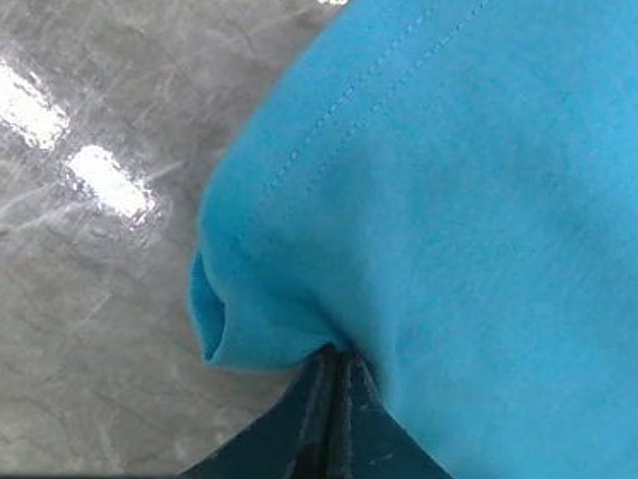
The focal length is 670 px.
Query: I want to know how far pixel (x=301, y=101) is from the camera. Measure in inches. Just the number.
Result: 5.3
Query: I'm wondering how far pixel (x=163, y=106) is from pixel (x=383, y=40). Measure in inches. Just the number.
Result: 1.8
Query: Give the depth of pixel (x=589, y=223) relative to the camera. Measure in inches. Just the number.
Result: 5.6
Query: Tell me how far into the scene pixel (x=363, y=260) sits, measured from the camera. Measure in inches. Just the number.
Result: 5.6
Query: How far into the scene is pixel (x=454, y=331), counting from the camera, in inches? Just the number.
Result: 5.8
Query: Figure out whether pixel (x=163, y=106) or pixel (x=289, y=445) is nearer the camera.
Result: pixel (x=289, y=445)
